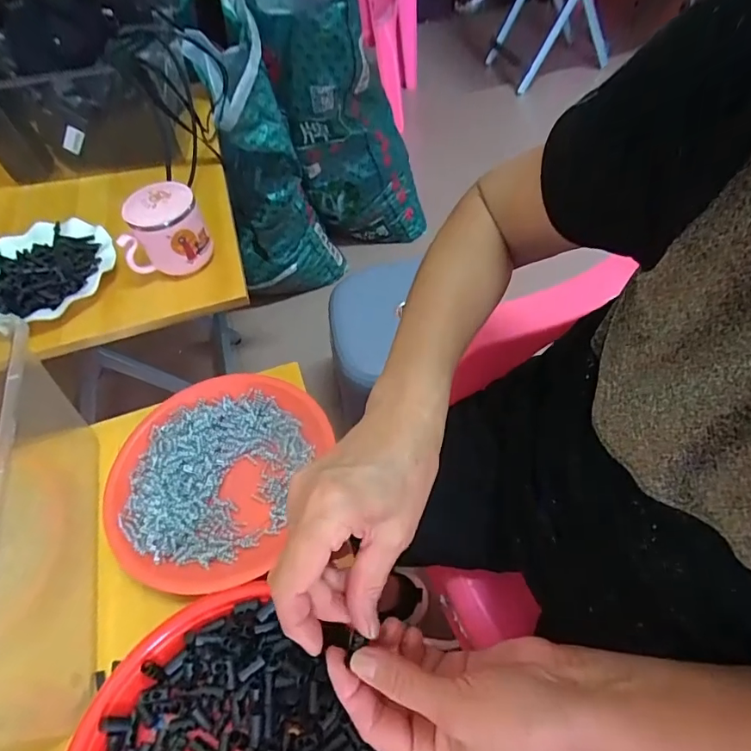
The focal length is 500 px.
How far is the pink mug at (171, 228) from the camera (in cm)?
58.6
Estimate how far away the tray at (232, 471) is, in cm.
43.9
